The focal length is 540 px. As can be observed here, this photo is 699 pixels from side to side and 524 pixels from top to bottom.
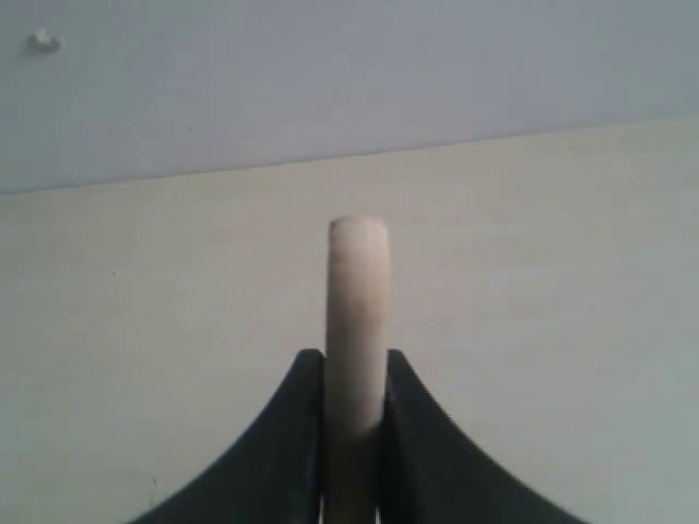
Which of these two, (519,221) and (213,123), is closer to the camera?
(519,221)

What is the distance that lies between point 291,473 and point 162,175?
1.438 feet

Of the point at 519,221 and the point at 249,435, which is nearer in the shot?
the point at 249,435

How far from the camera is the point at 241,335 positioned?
0.333m

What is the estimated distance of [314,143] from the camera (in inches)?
18.47

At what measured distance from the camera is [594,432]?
0.275 metres

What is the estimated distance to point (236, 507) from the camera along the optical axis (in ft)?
0.207

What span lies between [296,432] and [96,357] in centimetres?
28.5

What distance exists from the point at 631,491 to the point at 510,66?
32.0 cm

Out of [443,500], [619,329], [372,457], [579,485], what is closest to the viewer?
[443,500]

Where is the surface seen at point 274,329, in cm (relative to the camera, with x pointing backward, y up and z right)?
(-33.5, -5.5, -4.6)

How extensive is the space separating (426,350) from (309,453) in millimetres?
247

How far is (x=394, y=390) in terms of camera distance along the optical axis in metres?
0.096

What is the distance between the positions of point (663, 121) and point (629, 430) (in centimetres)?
32.8

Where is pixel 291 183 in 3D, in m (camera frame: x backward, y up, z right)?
(-0.452, 0.048, -0.048)

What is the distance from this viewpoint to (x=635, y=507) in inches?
9.76

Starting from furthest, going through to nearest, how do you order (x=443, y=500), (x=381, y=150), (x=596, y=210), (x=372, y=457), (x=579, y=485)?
(x=381, y=150), (x=596, y=210), (x=579, y=485), (x=372, y=457), (x=443, y=500)

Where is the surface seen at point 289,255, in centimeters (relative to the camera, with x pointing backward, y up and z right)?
(-38.5, -1.1, -4.1)

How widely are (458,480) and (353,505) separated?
0.098ft

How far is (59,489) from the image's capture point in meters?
0.266

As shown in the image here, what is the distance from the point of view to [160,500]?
26.1 cm

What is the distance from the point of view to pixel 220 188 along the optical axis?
453 mm

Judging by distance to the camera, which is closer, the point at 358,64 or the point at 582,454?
the point at 582,454
